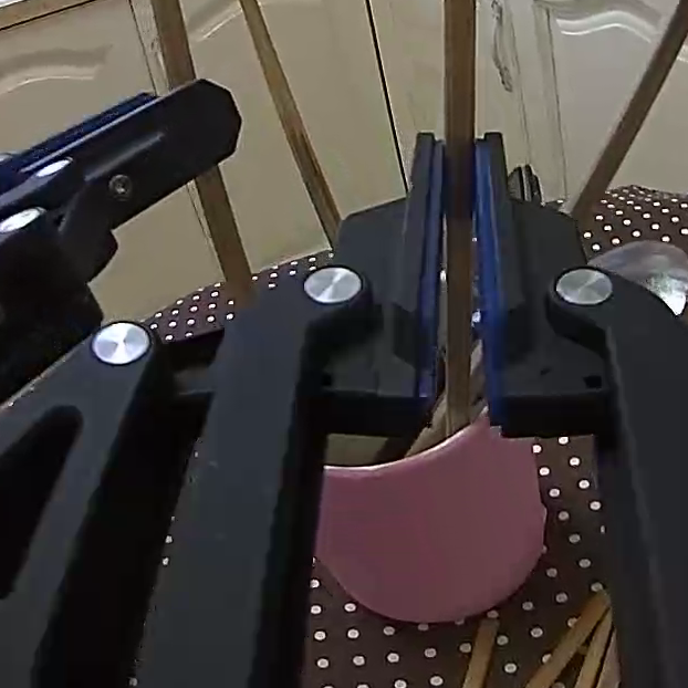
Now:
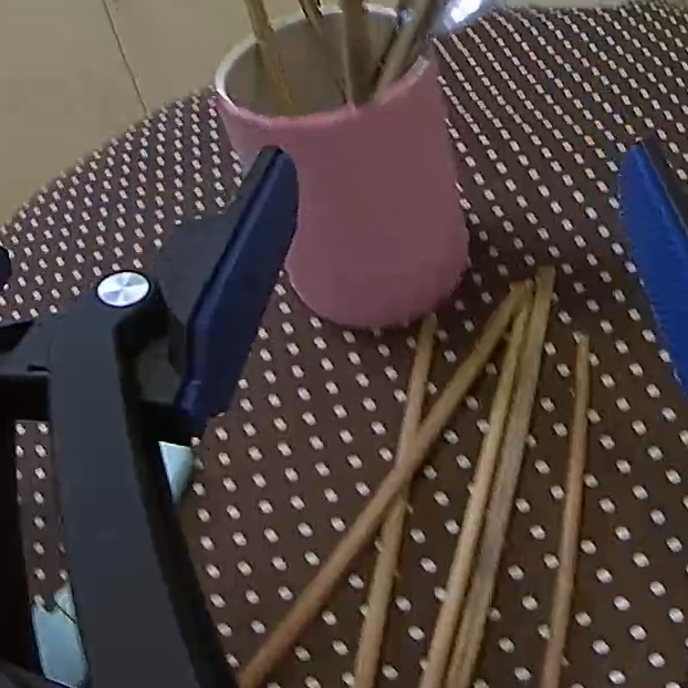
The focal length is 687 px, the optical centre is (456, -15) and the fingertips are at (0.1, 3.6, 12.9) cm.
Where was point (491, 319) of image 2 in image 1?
[566, 634]
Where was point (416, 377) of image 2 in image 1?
out of view
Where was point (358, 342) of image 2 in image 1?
[400, 638]
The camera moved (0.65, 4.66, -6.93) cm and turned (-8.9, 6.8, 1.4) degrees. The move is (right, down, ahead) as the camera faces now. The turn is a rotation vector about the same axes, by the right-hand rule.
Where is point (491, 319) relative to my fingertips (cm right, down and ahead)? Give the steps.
In image 1: (566, 634)
Lens distortion: too large to triangulate
Depth by eye ~ 23.4 cm
Right of the camera ~ 1.3 cm
Down from the camera ~ 12.5 cm
From the fingertips = (right, down, depth) - fingertips = (1.3, 12.5, 23.4) - (0.1, 3.6, 12.9) = (1.2, 8.9, 10.5) cm
If I closed now, would that point be between the fingertips? no
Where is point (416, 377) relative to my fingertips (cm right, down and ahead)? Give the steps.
In image 1: out of view, so can't triangulate
Depth by eye ~ 21.6 cm
Right of the camera ~ -1.4 cm
Down from the camera ~ 14.0 cm
From the fingertips = (right, down, depth) - fingertips = (-1.4, 14.0, 21.6) - (0.1, 3.6, 12.9) = (-1.5, 10.4, 8.7) cm
If I closed now, would that point be between the fingertips? no
